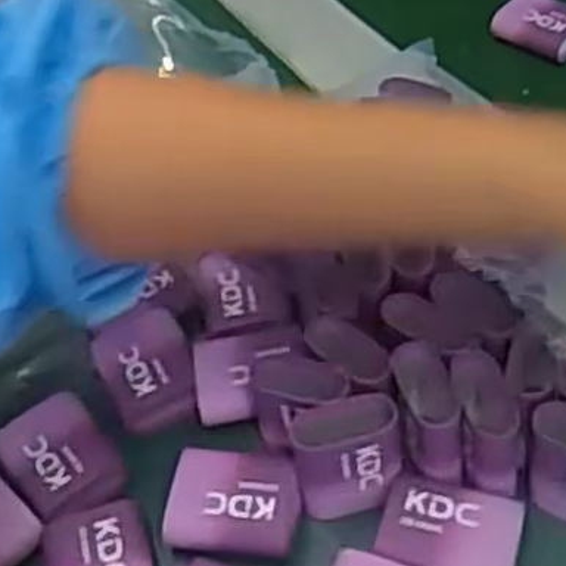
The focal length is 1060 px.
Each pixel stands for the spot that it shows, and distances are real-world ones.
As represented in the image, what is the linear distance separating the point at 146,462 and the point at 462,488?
0.111 metres

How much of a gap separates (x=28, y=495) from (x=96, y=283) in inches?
3.03

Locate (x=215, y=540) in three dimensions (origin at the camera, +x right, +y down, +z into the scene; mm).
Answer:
(-22, 83, 354)

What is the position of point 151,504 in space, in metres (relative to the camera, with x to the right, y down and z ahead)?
(-0.045, 0.075, 0.371)

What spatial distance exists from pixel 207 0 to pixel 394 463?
1.111 ft

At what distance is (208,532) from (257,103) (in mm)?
141

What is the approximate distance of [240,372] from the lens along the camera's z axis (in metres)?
0.390

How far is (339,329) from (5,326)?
0.112 m

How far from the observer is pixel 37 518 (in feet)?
1.194

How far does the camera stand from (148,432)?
39.4cm

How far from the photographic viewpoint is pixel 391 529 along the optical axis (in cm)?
34.4

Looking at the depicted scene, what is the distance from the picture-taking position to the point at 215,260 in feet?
1.386

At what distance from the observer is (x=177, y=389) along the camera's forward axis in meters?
0.394

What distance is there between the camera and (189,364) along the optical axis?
0.399 meters

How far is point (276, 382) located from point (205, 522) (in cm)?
5.1

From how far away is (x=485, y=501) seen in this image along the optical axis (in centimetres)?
34.7

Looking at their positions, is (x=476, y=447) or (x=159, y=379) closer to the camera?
(x=476, y=447)

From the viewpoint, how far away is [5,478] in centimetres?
37.5

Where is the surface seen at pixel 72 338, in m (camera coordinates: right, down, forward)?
(-0.083, 0.021, 0.425)
